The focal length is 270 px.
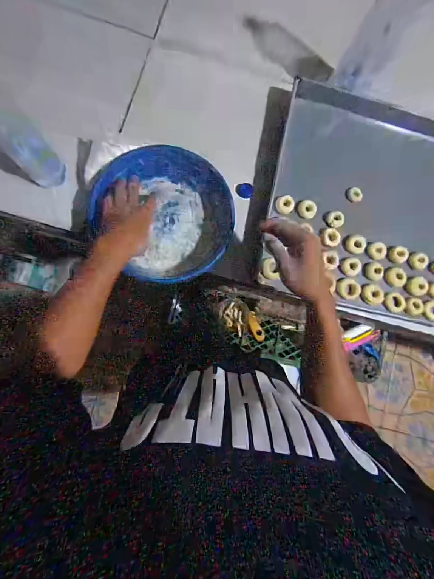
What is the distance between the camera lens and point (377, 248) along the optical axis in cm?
59.2

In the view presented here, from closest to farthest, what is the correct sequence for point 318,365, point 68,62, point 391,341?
1. point 318,365
2. point 68,62
3. point 391,341

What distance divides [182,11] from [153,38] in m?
0.086

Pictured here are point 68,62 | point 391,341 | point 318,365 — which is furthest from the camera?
point 391,341

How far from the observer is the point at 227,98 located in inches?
27.52

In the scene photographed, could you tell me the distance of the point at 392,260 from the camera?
1.974 ft

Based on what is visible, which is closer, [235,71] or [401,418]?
[235,71]

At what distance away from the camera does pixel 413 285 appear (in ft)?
1.937

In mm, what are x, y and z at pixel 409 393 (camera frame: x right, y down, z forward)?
(1049, 566, 1467)

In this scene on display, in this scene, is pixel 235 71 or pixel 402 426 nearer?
pixel 235 71

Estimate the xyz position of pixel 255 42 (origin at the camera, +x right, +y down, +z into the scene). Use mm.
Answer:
(93, -592, 652)

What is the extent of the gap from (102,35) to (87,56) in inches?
2.14

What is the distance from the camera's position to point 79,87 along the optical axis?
0.590 meters

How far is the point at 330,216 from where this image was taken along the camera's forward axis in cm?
60.2

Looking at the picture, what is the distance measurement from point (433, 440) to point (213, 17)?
208.9cm

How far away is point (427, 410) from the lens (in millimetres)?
1453

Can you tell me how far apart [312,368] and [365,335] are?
0.413m

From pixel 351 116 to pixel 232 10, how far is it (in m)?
0.370

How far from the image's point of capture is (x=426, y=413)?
1.468m

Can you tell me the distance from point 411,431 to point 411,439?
0.086 meters

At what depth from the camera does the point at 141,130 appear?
68.1 cm

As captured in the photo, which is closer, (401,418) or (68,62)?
(68,62)

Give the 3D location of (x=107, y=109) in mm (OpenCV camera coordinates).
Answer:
(-251, -413, 632)
